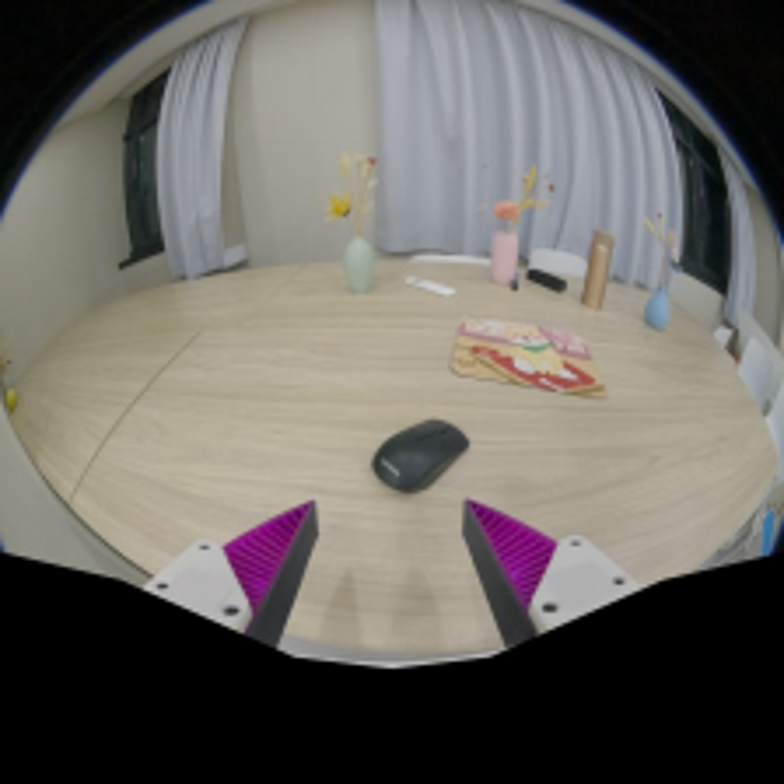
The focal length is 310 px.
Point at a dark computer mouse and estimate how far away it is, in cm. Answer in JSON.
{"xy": [418, 456], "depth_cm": 28.5}
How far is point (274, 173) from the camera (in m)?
1.056
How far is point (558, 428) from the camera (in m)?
0.345
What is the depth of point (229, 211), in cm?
106.6
